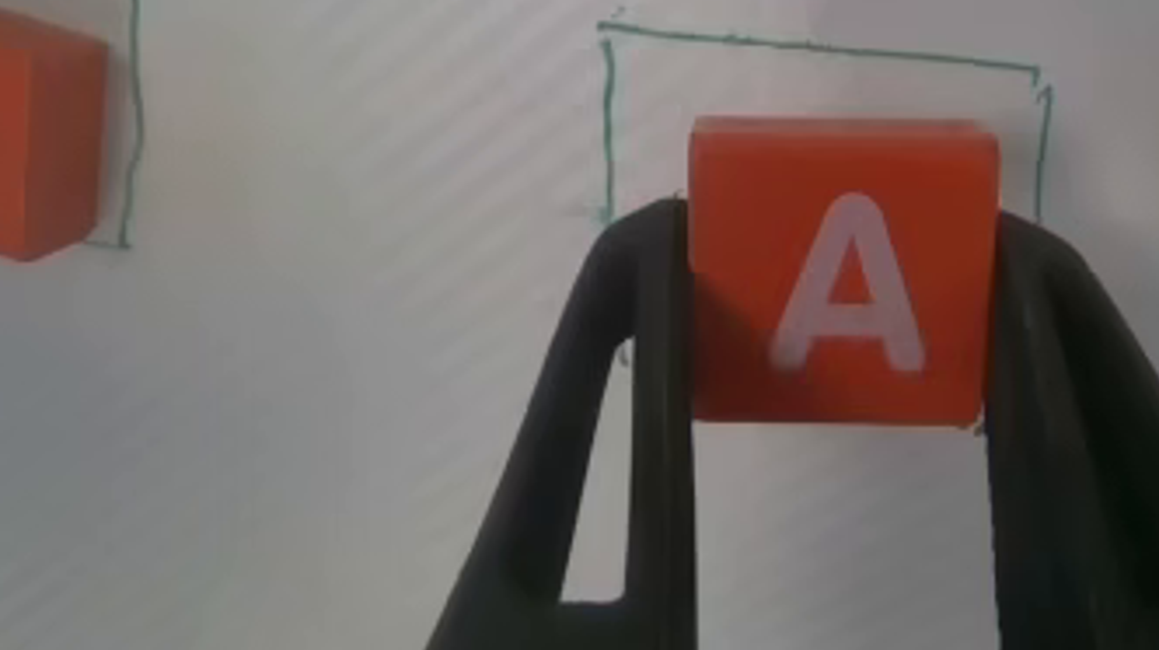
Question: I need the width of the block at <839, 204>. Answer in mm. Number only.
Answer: 29

